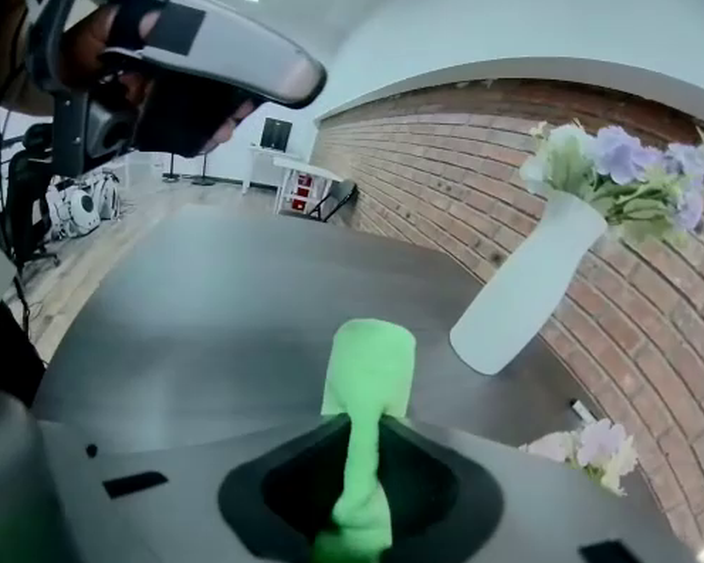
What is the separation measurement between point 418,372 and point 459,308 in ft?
0.732

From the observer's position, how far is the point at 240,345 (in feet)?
0.573

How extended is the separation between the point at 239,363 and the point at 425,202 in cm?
92.3

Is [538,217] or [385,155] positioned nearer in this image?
[538,217]

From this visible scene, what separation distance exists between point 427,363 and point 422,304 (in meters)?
0.134

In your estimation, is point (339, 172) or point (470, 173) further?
point (339, 172)

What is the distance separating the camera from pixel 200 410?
0.116m

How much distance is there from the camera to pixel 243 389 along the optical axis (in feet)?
0.464

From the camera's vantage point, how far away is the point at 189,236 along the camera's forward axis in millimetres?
304

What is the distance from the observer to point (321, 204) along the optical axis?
6.045 ft

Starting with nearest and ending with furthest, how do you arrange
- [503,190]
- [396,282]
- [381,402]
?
[381,402] < [396,282] < [503,190]

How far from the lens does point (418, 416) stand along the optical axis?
16.5cm

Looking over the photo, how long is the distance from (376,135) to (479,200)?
1.083 metres

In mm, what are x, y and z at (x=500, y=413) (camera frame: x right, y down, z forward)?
(173, 149, 187)

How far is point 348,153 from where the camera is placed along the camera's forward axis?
1852 mm

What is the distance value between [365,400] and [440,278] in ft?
1.447

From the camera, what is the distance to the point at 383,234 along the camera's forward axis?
114.1 centimetres

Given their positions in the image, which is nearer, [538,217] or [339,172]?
[538,217]

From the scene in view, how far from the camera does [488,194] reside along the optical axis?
0.604m

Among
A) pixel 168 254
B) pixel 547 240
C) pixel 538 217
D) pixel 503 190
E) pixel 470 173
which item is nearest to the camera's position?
pixel 547 240

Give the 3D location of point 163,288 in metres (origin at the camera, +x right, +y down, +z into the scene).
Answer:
(-0.207, 0.002, 0.196)

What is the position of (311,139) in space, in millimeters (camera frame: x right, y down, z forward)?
(-733, -2554, 3548)

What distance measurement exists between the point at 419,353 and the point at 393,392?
0.478 ft
